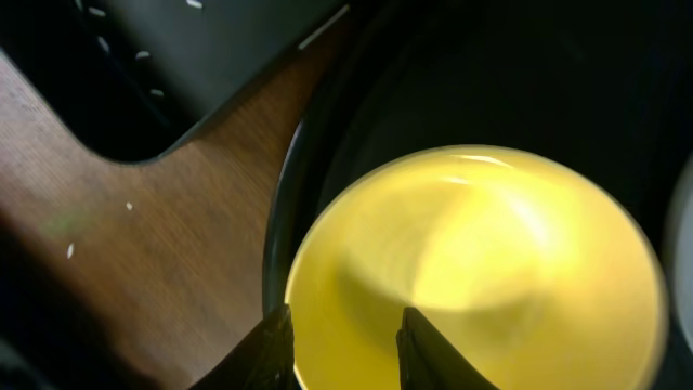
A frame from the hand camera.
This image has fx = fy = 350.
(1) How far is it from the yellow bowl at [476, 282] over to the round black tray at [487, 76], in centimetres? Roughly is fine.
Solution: That's roughly 9 centimetres.
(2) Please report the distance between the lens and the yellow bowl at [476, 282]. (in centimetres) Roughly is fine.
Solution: I'd estimate 15 centimetres.
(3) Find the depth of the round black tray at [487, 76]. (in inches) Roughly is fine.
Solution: Roughly 6 inches from the viewpoint.
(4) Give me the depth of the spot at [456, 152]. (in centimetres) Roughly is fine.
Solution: Somewhere near 12 centimetres.
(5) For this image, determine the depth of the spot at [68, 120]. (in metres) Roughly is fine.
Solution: Roughly 0.13 metres from the viewpoint.
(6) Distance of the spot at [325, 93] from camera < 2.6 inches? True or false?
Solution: false
